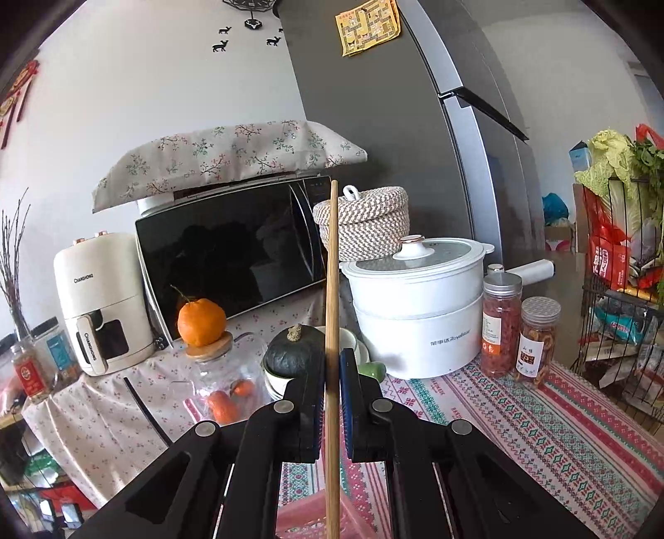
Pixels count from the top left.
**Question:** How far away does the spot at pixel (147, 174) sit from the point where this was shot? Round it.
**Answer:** Approx. 13 inches

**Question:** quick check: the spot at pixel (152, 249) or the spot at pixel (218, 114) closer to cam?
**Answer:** The spot at pixel (152, 249)

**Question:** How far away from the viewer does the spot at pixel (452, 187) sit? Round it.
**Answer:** Approx. 20 inches

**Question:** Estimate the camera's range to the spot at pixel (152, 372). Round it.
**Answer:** Approx. 17 inches

